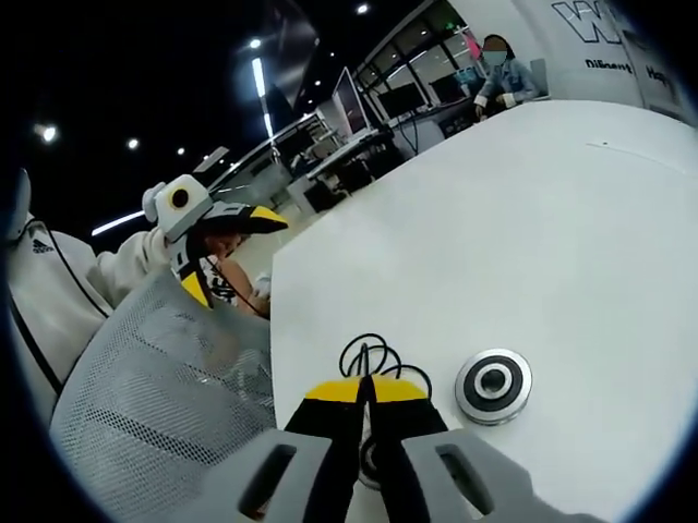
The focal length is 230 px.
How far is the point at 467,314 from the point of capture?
0.149 m

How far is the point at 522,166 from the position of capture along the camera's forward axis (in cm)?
25.5

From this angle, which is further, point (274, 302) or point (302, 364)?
point (274, 302)

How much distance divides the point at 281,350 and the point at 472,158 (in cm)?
44.9

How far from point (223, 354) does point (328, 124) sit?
17.258ft

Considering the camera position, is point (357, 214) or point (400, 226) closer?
point (400, 226)

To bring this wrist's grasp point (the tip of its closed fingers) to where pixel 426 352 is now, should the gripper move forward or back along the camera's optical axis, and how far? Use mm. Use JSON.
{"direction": "forward", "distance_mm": 20}

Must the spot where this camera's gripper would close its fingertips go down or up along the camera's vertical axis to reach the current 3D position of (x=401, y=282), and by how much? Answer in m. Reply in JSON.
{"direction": "up", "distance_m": 0.047}

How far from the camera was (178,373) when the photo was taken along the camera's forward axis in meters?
0.155

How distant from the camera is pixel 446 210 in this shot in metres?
0.274

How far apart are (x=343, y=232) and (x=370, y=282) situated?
0.180 meters

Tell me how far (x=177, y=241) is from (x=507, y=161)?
49.2 centimetres

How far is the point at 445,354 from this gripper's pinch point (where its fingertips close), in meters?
0.054

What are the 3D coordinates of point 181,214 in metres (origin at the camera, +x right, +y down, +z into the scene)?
(-0.212, -0.064, 0.210)

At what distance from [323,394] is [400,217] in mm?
286

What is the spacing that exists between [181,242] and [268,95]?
4274 mm

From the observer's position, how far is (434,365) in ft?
0.439

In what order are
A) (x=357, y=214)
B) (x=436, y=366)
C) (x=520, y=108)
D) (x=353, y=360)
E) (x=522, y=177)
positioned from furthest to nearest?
1. (x=520, y=108)
2. (x=357, y=214)
3. (x=522, y=177)
4. (x=353, y=360)
5. (x=436, y=366)

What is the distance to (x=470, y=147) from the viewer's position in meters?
0.428

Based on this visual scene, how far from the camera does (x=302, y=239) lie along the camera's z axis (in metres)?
0.510

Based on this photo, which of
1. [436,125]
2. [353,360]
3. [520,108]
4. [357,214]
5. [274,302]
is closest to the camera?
[353,360]

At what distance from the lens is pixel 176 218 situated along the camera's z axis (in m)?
0.206

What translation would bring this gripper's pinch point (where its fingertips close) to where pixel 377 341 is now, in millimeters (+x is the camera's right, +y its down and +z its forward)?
(11, -3, 51)

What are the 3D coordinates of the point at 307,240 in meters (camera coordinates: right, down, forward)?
(-0.113, -0.059, 0.488)

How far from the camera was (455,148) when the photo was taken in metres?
0.470

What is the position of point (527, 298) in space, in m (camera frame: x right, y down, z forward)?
(0.116, 0.021, 0.128)

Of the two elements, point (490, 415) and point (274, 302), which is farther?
point (274, 302)
